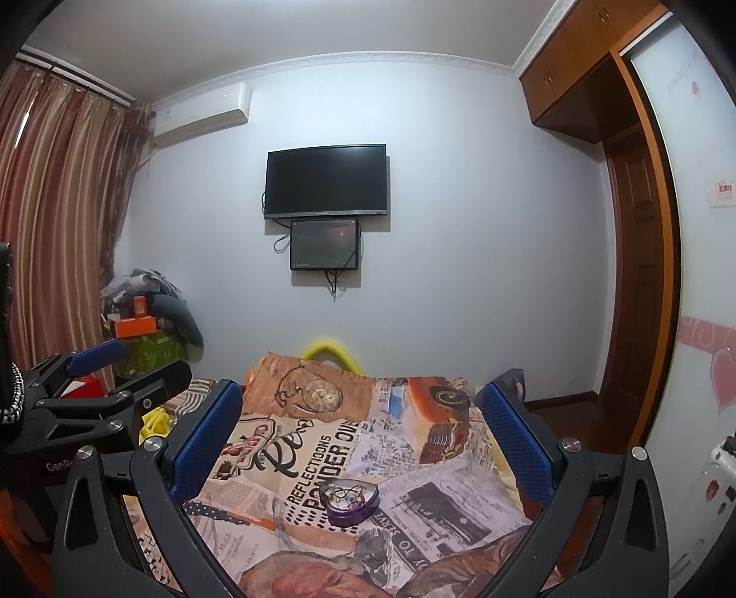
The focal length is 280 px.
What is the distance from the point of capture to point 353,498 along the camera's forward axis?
0.392 meters

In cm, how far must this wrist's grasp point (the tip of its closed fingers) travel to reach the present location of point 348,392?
82.8

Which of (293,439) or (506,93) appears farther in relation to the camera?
(506,93)

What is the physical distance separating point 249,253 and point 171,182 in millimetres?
949

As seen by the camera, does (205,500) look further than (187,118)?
No

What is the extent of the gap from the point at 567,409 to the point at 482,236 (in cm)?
144.8

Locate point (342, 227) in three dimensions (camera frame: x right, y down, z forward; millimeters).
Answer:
(-90, -431, 1561)

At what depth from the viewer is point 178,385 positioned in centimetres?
12.7

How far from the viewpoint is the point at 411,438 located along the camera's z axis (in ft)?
2.051

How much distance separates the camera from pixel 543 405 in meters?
1.671

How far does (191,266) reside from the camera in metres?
1.726

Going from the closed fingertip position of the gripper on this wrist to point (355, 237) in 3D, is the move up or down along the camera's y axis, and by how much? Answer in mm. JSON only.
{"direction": "up", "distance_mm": 411}

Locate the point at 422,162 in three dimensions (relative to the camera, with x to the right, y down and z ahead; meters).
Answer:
(0.390, -0.865, 1.551)

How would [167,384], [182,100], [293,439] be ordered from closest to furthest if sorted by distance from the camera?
[167,384] → [293,439] → [182,100]

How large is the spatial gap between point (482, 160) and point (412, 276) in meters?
0.897

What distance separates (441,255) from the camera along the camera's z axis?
1.610m

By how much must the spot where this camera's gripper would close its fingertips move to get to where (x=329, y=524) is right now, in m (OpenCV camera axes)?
(-0.048, 0.312, 0.220)

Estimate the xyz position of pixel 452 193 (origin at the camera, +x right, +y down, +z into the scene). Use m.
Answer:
(0.567, -0.665, 1.561)

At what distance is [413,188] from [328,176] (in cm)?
51.1

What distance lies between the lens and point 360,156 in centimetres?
151.0

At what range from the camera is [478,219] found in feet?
5.143

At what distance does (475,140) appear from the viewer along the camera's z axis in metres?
1.503

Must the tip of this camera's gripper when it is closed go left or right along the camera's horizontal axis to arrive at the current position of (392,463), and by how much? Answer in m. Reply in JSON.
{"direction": "right", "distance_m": 0.069}

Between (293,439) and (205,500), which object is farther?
(293,439)

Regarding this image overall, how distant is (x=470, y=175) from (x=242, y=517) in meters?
1.872

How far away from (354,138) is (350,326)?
117.7 centimetres

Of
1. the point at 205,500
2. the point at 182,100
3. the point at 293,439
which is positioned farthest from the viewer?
the point at 182,100
